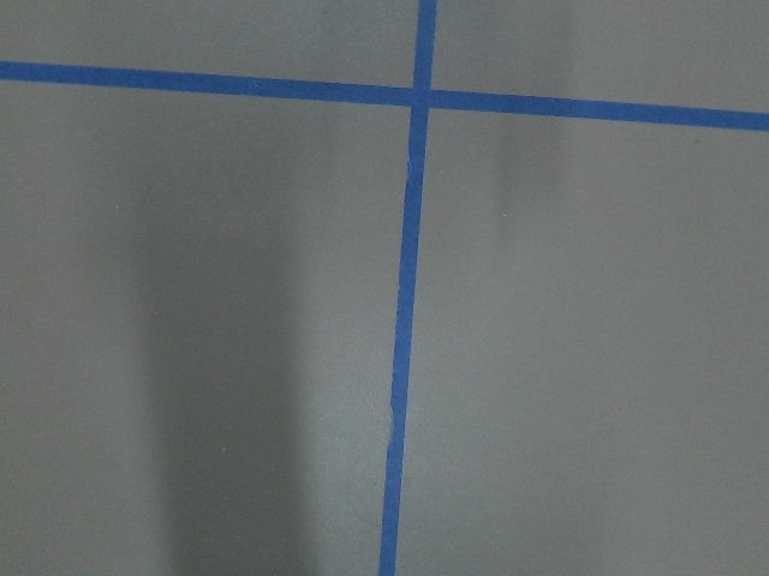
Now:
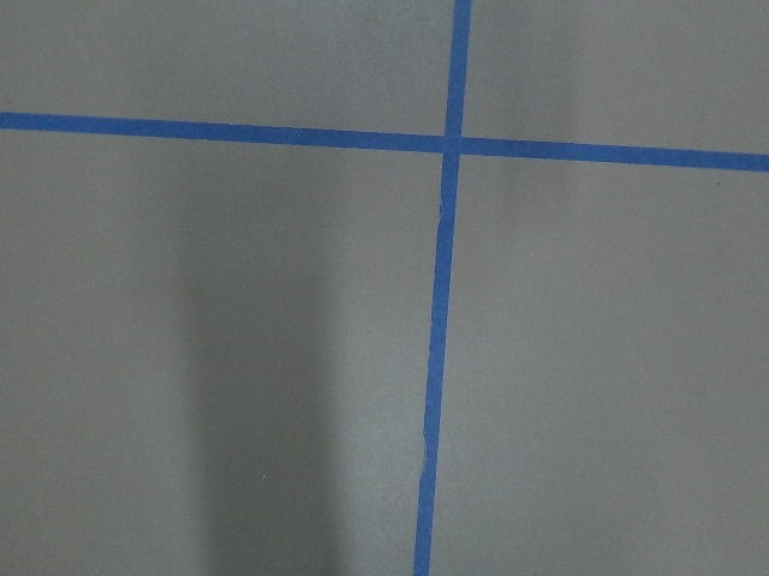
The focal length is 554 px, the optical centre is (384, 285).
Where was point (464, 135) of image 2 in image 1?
[433, 87]
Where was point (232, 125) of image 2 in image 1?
[185, 74]
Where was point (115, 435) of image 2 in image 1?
[65, 407]
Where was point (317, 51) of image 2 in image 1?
out of view
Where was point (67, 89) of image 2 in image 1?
[4, 33]
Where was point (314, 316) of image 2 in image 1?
[275, 280]
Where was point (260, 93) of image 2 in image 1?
[214, 39]
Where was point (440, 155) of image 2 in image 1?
[407, 109]
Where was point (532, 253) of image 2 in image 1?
[505, 214]
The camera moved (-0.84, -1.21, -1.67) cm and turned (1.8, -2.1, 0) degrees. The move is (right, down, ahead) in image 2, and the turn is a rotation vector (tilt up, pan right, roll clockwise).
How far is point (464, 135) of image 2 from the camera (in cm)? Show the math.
In image 1: (433, 87)
Lens distortion: small
With the camera's turn undone = (433, 87) rotated by (-1.8, 2.1, 0) degrees = (453, 106)
Parallax in y = 106 - 135 = -29 px
Pixels from centre = 106 - 285 = -179 px
Depth = (focal length * move down - pixels from centre * move ahead) / parallax = (554 * (-1.21) - (-179) * (-1.67)) / (-29) = (-670.34 - 298.93) / (-29) = -969.27 / (-29) = 33.4 cm
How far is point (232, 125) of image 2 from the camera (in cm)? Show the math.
In image 1: (185, 74)
Lens distortion: small
With the camera's turn undone = (185, 74) rotated by (-1.8, 2.1, 0) degrees = (210, 96)
Parallax in y = 96 - 125 = -29 px
Pixels from centre = 96 - 285 = -189 px
Depth = (focal length * move down - pixels from centre * move ahead) / parallax = (554 * (-1.21) - (-189) * (-1.67)) / (-29) = (-670.34 - 315.63) / (-29) = -985.97 / (-29) = 34.0 cm
